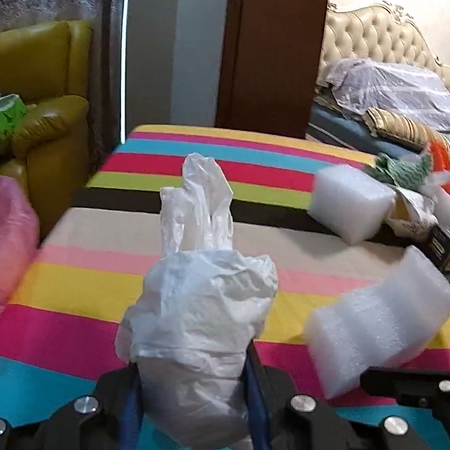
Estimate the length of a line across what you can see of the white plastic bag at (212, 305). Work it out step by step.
Physical span ~ 4.4 cm
Edge pixels: (142, 292), (266, 316)
Span in the image = sqrt((266 - 142)**2 + (316 - 292)**2) = 126 px
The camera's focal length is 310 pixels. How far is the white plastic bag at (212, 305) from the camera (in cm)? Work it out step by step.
Depth = focal length * physical span / span in the image = 310 * 4.4 / 126 = 10.8 cm
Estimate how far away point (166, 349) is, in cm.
9.1
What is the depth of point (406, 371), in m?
0.124
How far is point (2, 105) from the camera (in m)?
0.940
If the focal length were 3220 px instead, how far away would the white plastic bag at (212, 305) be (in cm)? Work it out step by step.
Depth = focal length * physical span / span in the image = 3220 * 4.4 / 126 = 112.4 cm
